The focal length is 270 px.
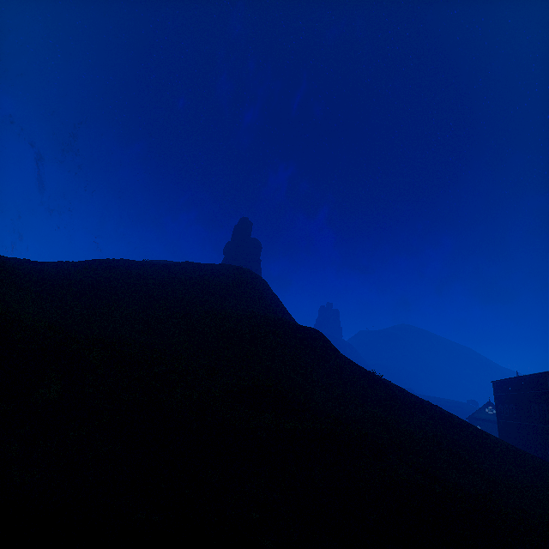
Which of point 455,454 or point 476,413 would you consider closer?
point 455,454

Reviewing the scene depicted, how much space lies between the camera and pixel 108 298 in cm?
2555

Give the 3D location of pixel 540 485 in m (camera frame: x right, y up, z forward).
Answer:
(18.10, -14.31, 18.66)

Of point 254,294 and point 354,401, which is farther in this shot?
point 254,294

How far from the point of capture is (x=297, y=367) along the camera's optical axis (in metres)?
23.1

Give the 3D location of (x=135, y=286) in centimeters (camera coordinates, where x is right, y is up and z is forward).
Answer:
(-1539, -129, 3048)

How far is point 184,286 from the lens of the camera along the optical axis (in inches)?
1348

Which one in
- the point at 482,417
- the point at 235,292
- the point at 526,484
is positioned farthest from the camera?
the point at 482,417

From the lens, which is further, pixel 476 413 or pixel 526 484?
pixel 476 413

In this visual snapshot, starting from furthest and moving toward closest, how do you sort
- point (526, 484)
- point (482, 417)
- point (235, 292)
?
point (482, 417)
point (235, 292)
point (526, 484)

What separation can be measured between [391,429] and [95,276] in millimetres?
32812

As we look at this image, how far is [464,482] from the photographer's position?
645 inches

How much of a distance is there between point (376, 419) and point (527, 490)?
932 cm

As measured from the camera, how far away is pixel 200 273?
41.7m

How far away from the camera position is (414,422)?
23.7 m

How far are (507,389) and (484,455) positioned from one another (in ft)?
97.8

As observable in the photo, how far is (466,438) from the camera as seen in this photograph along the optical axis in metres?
24.2

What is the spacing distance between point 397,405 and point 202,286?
2611cm

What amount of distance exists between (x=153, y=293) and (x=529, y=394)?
2004 inches

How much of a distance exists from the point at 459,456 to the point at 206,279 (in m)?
32.3

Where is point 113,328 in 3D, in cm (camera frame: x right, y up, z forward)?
(-1190, -397, 2031)

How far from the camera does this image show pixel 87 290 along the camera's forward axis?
83.9 feet

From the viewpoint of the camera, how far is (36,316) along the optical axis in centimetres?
1755
